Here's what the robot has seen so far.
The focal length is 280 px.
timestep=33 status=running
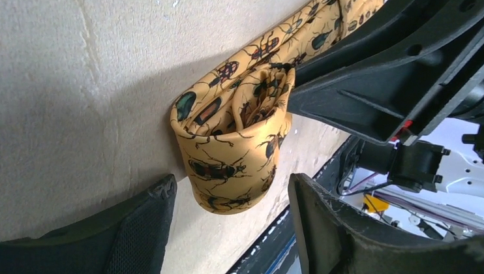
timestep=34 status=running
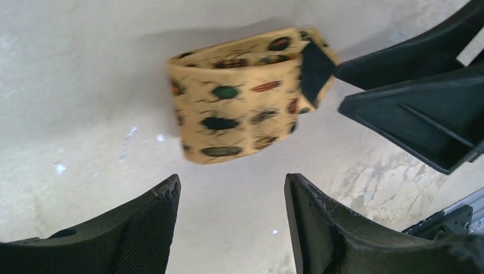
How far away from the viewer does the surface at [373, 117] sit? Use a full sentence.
The surface at [373, 117] has a depth from the camera of 179 millimetres.
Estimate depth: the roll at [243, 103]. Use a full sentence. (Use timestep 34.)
The camera depth at the roll at [243, 103] is 179 millimetres.
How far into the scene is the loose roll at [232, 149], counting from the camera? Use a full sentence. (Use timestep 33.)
Along the camera's viewing axis, the loose roll at [232, 149] is 126 millimetres out.
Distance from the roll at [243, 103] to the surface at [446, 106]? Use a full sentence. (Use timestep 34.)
The direct distance between the surface at [446, 106] and the roll at [243, 103] works out to 124 millimetres.
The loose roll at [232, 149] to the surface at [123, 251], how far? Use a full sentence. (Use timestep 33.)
The segment joining the loose roll at [232, 149] and the surface at [123, 251] has a length of 59 millimetres.
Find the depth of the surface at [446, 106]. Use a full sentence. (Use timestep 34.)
From the lens, the surface at [446, 106] is about 163 millimetres away.
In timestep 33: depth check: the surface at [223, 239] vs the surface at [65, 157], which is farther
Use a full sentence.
Of the surface at [223, 239] and the surface at [65, 157], the one with the larger depth is the surface at [223, 239].
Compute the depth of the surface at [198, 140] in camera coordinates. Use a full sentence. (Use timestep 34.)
The distance from the camera to the surface at [198, 140] is 189 millimetres.
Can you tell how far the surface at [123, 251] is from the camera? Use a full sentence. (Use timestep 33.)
The z-distance from the camera to the surface at [123, 251] is 87 millimetres.
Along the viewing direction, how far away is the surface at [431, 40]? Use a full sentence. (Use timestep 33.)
Measured from the camera, the surface at [431, 40] is 150 millimetres away.
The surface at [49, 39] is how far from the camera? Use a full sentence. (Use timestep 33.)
The distance between the lens and the surface at [49, 39] is 90 millimetres.
